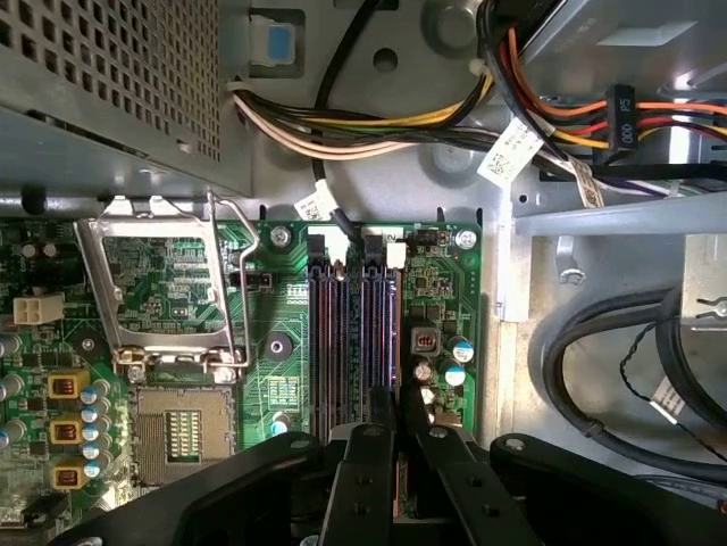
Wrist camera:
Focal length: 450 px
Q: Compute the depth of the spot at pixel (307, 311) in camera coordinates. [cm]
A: 17.6 centimeters, roughly.
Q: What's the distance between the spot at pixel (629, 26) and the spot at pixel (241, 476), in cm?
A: The distance is about 13.9 centimeters.
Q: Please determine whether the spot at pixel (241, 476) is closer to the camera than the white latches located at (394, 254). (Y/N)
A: Y
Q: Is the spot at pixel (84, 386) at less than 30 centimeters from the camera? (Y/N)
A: Y
